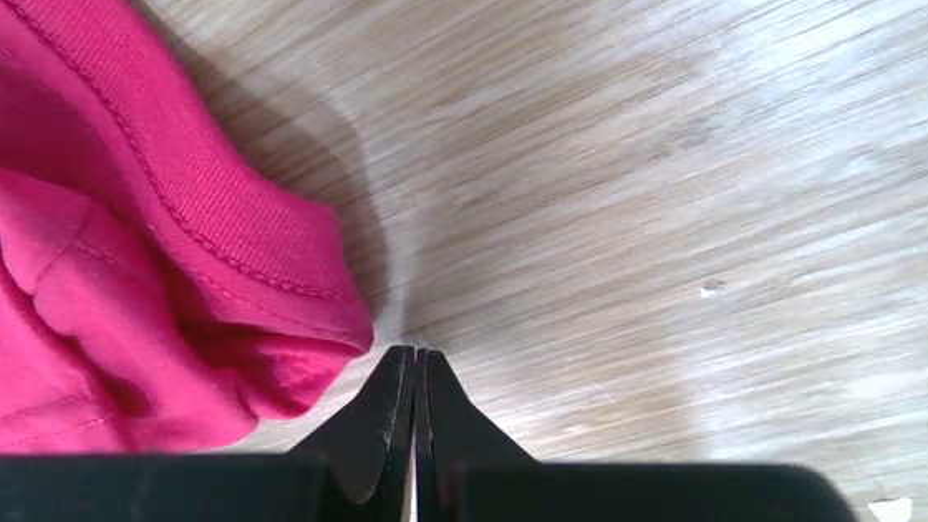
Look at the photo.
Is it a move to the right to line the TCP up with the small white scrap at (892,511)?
yes
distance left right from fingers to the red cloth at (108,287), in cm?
6 to the left
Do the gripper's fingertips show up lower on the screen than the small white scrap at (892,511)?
no
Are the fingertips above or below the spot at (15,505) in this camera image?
above
